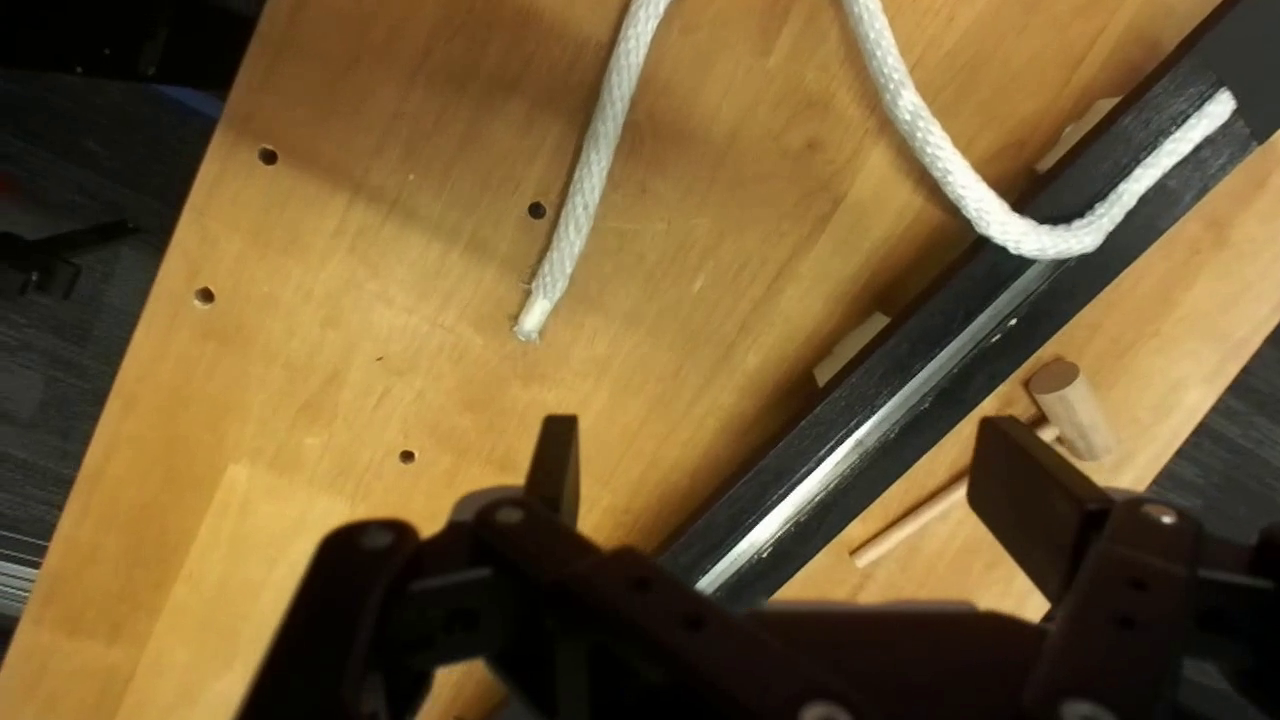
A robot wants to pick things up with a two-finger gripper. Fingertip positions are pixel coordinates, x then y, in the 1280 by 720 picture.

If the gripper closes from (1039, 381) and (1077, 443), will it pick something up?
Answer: No

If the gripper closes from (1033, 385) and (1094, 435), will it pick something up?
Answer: No

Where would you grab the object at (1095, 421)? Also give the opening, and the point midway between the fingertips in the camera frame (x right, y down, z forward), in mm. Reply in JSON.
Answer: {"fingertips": [[1026, 443], [1102, 378]], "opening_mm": 60, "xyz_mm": [265, 30, 461]}

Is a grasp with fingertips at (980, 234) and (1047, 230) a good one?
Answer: No

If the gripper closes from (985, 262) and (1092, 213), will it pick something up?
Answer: No

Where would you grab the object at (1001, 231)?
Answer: [[1028, 279], [1052, 199]]

